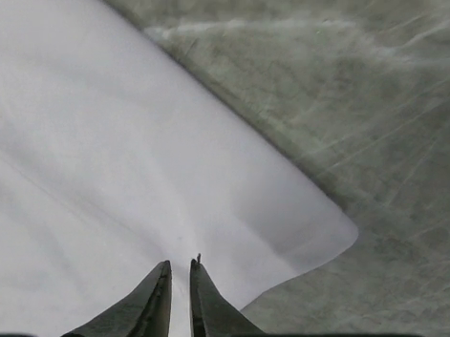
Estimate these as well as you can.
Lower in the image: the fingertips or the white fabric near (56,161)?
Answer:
the fingertips
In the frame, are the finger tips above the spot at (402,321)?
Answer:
yep
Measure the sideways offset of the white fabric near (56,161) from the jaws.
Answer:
66 mm left
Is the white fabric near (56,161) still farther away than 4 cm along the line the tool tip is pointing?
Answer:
yep
